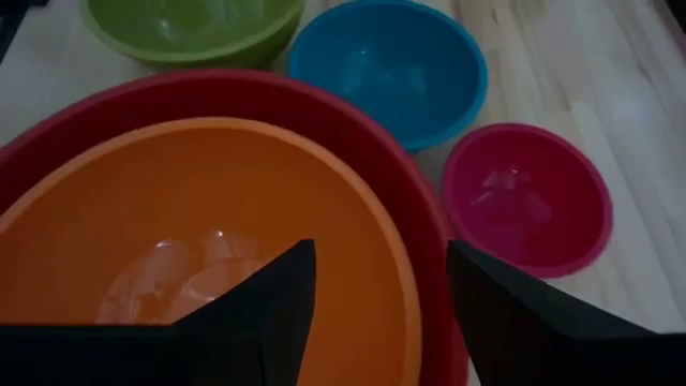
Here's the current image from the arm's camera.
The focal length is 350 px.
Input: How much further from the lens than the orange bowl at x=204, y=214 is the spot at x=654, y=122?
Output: approx. 8.4 centimetres
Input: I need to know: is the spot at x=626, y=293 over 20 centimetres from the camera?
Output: yes
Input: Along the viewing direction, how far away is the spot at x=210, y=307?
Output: approx. 6.4 centimetres
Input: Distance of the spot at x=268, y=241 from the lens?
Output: approx. 23.9 centimetres
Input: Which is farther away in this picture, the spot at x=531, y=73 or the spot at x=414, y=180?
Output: the spot at x=531, y=73
